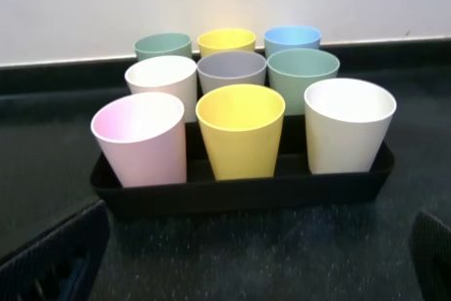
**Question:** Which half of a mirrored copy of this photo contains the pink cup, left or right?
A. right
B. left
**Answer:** A

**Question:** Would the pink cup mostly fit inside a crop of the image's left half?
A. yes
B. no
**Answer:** A

